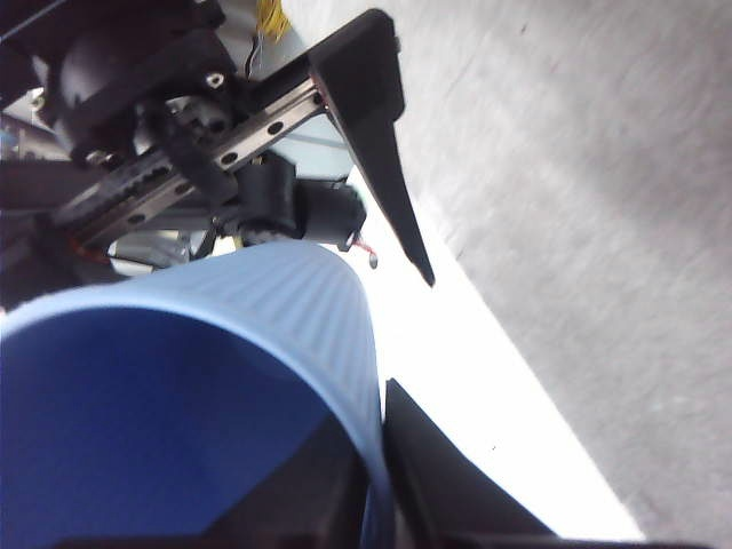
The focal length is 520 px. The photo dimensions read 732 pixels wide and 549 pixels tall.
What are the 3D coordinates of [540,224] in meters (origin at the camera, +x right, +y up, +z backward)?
(0.103, 0.030, -0.323)

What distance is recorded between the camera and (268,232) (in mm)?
444

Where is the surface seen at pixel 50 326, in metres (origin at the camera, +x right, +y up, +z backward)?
(-0.068, -0.011, -0.109)

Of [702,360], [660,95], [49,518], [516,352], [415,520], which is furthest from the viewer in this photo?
[516,352]

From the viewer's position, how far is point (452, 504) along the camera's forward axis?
0.242ft

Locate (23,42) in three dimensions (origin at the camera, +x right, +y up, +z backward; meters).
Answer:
(-0.113, 0.074, -0.165)

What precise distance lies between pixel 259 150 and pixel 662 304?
20.5 centimetres

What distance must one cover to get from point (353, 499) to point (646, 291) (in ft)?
0.753

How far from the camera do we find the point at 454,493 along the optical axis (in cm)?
7.7

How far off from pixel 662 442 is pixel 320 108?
0.737ft

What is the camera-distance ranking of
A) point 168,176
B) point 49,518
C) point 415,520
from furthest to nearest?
point 168,176, point 49,518, point 415,520

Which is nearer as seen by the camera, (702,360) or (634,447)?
(702,360)

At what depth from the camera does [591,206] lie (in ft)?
0.963

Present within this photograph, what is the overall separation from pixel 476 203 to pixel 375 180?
197 mm

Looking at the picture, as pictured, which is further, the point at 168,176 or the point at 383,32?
the point at 168,176

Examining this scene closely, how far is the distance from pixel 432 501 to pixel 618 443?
0.239m

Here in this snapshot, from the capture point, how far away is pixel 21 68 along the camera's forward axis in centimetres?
17.0

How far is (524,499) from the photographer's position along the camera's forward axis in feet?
1.064

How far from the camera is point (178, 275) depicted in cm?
9.6

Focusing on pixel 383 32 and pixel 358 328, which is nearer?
pixel 358 328

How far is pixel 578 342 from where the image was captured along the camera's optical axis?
297 mm

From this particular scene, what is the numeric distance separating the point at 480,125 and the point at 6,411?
0.335 metres

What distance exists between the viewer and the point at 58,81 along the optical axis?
0.561 ft
